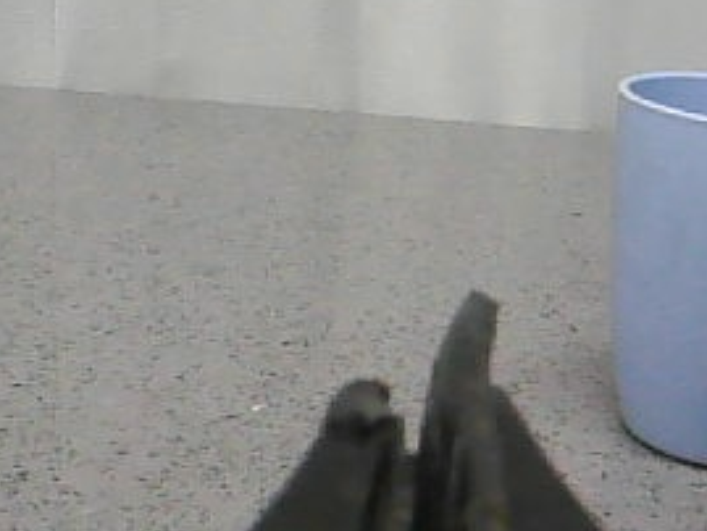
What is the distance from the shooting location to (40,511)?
13.36 inches

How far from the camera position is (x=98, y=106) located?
767mm

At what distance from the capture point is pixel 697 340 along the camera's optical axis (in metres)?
0.36

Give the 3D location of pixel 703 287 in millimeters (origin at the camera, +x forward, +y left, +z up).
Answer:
(353, -97, -6)

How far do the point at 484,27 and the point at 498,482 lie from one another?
699 mm

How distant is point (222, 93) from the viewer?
797mm

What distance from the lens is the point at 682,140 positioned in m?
0.34

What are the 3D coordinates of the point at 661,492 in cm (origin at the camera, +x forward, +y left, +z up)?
(36.4, -8.7, -6.4)

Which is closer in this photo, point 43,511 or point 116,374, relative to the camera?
point 43,511

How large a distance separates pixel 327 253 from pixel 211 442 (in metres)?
0.18

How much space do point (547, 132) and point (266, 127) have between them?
17.5 centimetres

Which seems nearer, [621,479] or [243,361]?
[621,479]

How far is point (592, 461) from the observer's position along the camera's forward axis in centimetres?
38.1

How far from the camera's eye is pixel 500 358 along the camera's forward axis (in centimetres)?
44.8

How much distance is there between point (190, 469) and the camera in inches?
14.31

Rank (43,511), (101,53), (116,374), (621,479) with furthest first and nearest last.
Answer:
(101,53), (116,374), (621,479), (43,511)

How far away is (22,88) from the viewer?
0.81 metres

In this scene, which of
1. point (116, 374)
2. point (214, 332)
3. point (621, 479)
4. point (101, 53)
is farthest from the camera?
point (101, 53)

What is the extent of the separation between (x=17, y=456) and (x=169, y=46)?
46.0 centimetres

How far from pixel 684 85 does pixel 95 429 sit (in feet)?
0.68

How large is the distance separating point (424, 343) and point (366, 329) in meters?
0.02

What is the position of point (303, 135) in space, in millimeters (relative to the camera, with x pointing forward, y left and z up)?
(738, 29, 75)

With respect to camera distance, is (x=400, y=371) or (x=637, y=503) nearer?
(x=637, y=503)
